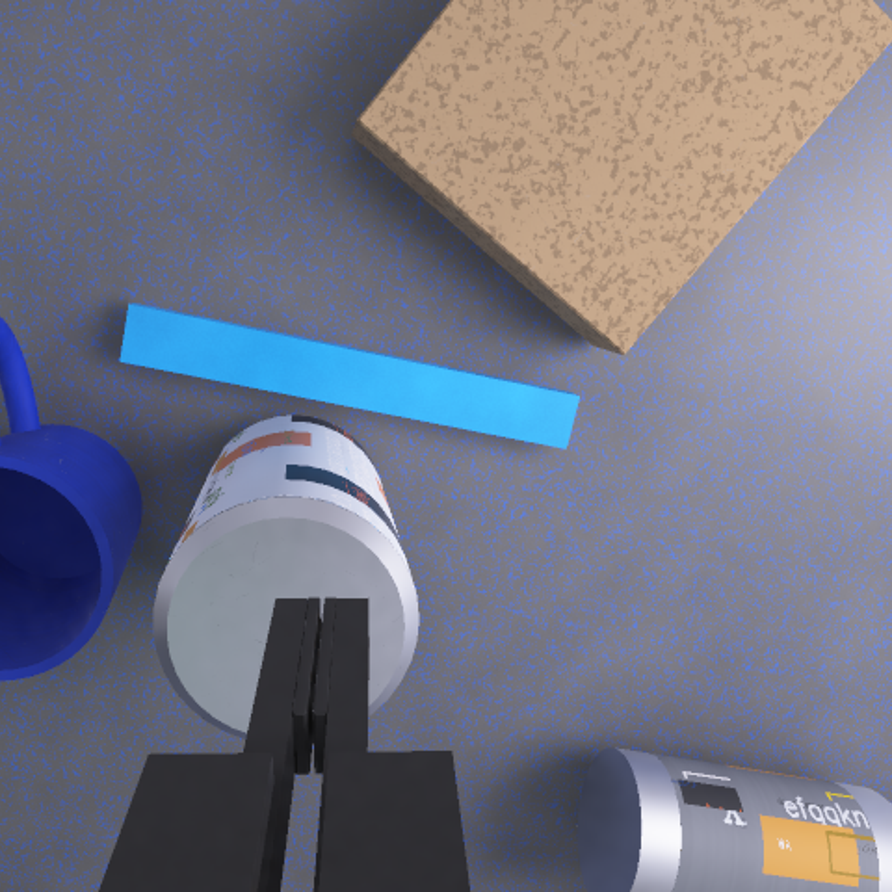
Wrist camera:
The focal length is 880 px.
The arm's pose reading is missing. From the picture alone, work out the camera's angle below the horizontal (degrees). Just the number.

75

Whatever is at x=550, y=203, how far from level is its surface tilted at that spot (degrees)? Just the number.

0

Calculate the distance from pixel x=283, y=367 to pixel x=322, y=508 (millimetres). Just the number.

112

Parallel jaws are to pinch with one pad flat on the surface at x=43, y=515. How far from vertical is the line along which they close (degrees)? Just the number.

0

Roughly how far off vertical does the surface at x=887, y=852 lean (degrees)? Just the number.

47

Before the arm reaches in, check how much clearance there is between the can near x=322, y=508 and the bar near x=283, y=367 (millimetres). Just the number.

7

